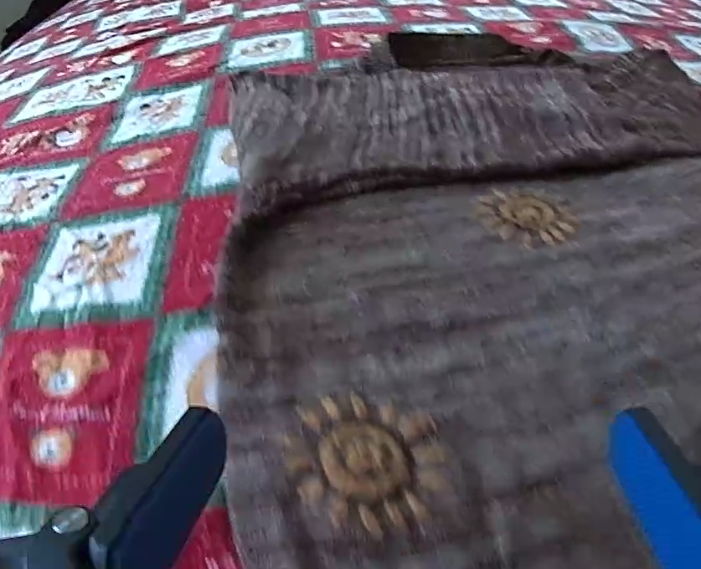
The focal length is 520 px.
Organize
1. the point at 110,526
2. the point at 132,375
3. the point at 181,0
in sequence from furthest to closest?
the point at 181,0
the point at 132,375
the point at 110,526

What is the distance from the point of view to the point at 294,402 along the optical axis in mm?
185

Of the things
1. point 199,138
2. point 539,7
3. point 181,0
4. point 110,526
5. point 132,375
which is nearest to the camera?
point 110,526

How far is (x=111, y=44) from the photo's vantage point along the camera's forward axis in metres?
0.591

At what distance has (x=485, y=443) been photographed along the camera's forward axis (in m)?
0.167

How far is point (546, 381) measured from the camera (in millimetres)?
182

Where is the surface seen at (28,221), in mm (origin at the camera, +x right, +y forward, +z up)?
(-222, 300, 41)

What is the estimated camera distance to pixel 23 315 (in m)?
0.235

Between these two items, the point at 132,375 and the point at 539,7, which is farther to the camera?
the point at 539,7

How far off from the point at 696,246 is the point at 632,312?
0.069m

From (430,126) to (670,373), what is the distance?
213 mm

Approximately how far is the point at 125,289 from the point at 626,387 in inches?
9.22

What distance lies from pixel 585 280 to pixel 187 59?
44.4 centimetres

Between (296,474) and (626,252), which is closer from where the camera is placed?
(296,474)

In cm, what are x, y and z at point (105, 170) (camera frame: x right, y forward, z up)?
(-18.2, 33.9, 8.1)

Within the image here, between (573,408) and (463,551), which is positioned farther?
(573,408)

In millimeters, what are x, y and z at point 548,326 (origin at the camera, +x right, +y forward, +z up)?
(81, 201, -18)

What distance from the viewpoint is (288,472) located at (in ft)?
0.541

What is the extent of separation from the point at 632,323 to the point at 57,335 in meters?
0.268

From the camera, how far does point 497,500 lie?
15.2 cm

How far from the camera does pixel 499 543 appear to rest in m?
0.142

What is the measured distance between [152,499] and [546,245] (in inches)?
8.39

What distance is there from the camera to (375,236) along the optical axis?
251mm
